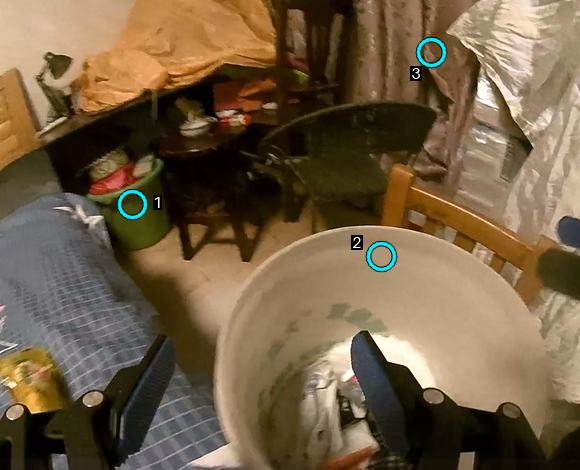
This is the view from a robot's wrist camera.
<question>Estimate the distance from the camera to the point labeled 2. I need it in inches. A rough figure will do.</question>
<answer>11</answer>
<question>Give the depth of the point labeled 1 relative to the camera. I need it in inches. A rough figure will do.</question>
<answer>40</answer>
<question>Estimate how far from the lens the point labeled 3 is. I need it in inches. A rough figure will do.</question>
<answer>31</answer>
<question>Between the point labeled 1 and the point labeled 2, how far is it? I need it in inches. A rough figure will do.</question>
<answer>40</answer>
